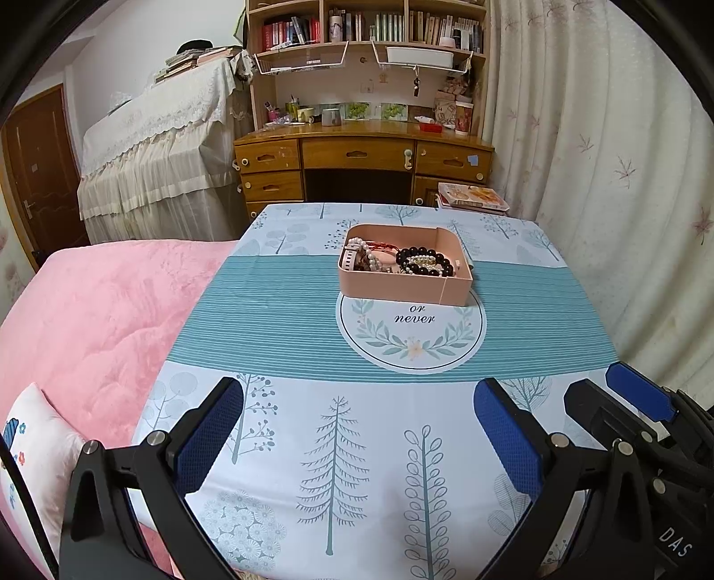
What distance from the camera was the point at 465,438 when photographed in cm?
23.5

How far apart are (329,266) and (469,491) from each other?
0.366 m

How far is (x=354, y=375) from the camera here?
295mm

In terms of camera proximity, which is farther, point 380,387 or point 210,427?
point 380,387

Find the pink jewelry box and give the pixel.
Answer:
[403, 273]

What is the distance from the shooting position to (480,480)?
20.1 cm

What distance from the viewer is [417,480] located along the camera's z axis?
0.688 feet

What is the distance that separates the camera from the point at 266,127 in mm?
1225

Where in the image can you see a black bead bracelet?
(424, 262)

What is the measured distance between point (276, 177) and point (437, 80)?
1067mm

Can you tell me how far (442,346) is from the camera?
12.51 inches

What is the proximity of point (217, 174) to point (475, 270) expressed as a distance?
1289 mm

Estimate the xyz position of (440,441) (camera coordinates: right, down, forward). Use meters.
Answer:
(0.084, 0.136, 0.236)

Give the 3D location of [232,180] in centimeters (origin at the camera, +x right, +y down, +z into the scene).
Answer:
(-63.8, -63.8, 123.1)

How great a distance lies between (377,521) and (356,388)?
0.142m

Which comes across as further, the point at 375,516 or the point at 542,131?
the point at 542,131

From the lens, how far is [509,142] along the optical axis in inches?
33.75

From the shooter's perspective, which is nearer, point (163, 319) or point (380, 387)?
point (380, 387)

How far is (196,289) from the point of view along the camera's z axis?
59.3 centimetres
